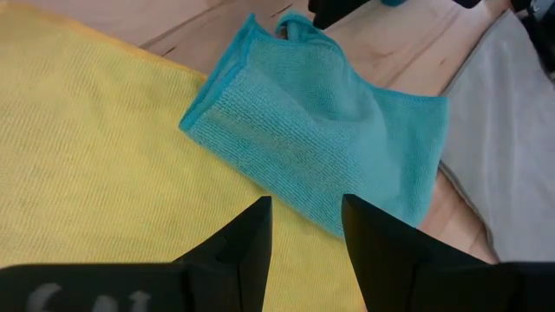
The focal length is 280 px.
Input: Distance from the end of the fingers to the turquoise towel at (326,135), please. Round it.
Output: It's 4 inches.
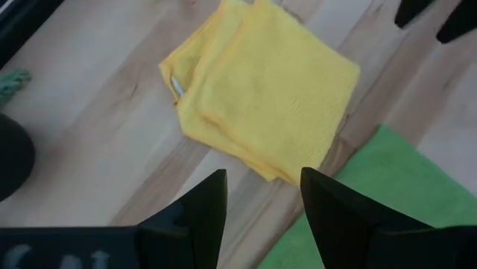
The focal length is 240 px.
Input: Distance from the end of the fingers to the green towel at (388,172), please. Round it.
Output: It's 8 inches.
